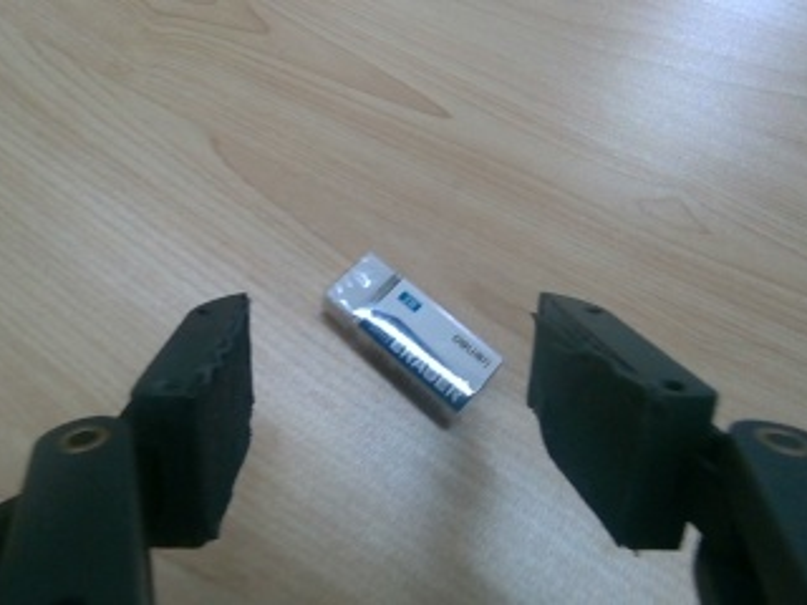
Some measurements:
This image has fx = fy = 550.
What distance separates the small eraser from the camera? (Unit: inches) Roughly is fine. 5
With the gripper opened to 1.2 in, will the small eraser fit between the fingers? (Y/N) Y
